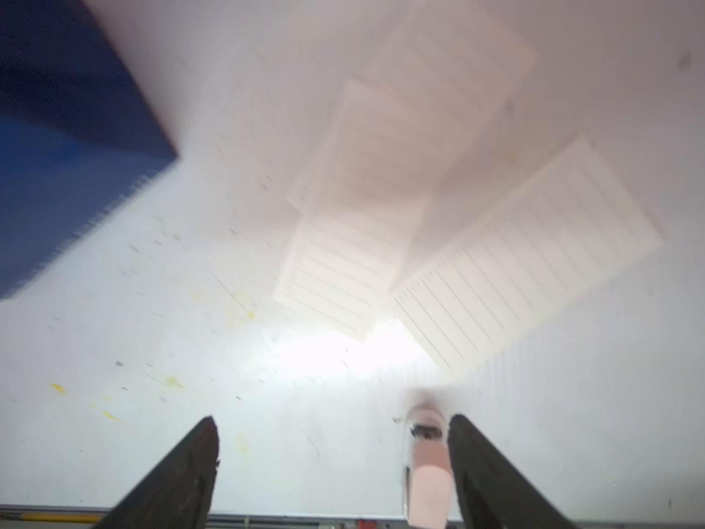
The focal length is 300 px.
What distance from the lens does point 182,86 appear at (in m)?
0.191

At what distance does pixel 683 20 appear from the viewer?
156 millimetres

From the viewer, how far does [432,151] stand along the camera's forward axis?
180mm

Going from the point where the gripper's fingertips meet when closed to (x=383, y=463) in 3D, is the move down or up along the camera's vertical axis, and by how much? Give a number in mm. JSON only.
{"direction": "down", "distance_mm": 90}

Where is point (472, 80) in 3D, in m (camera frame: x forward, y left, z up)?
(0.171, -0.067, 0.097)

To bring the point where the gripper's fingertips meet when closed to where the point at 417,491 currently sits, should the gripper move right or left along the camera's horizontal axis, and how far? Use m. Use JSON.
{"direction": "right", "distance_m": 0.044}

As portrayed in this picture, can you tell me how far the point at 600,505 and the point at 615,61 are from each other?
25.6 cm

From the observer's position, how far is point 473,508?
0.083 m

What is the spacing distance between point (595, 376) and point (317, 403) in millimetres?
183

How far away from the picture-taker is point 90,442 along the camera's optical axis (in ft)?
0.859

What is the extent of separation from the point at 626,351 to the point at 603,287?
0.040 metres

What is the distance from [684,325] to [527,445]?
0.369ft

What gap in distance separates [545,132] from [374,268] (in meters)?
0.120

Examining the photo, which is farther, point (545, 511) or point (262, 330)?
point (262, 330)

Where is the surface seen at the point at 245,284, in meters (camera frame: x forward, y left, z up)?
(0.211, 0.079, -0.013)

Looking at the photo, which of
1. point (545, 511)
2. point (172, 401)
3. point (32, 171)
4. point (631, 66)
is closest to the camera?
point (545, 511)

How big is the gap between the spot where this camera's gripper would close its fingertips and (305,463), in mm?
174

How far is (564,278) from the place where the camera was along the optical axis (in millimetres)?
185

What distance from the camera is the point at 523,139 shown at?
173 millimetres

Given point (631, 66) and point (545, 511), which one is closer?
point (545, 511)

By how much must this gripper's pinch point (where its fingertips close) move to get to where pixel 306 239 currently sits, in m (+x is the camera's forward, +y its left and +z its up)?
(0.105, 0.027, 0.066)

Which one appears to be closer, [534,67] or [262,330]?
[534,67]

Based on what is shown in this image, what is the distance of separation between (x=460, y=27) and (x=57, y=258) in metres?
0.326

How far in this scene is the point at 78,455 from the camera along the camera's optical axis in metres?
0.267

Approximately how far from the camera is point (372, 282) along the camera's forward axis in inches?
7.87

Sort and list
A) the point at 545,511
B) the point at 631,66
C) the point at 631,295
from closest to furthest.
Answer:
the point at 545,511 → the point at 631,66 → the point at 631,295

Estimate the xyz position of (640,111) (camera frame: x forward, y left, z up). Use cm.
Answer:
(16.5, -15.1, 7.5)
